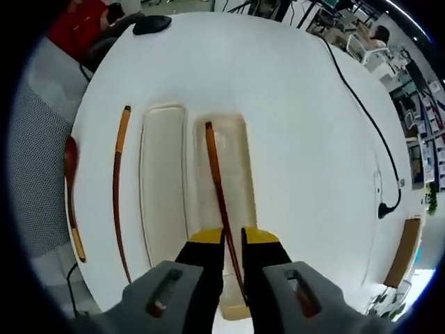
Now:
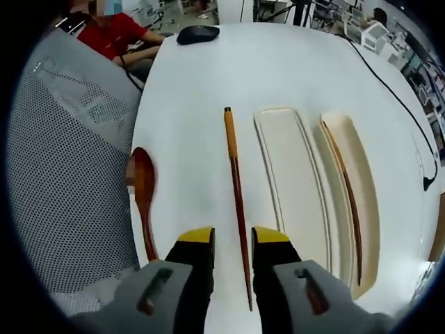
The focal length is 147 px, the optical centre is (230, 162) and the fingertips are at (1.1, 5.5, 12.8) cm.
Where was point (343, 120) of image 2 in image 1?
[238, 122]
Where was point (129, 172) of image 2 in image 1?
[63, 156]
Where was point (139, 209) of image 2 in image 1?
[65, 186]
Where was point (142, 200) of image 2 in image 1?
[67, 179]
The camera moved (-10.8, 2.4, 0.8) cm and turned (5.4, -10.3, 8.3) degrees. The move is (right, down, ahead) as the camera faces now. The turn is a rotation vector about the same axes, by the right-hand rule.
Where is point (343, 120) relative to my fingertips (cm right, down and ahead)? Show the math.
In image 1: (238, 122)
Lens distortion: too large to triangulate
Depth by eye ~ 13.5 cm
Right of the camera ~ 13.8 cm
Down from the camera ~ -5.1 cm
From the fingertips = (right, down, depth) - fingertips = (13.8, -5.1, 13.5) - (1.1, 5.5, 12.8) = (12.7, -10.6, 0.7) cm
Would closing now pinch that exact spot? no
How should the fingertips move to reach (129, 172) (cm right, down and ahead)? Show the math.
In image 1: (63, 156)
Lens distortion: too large to triangulate
Depth by eye ~ 14.0 cm
Right of the camera ~ -11.6 cm
Down from the camera ~ 1.2 cm
From the fingertips = (right, down, depth) - fingertips = (-11.6, 1.2, 14.0) - (1.1, 5.5, 12.8) = (-12.7, -4.3, 1.2) cm
Would closing now pinch that exact spot? no
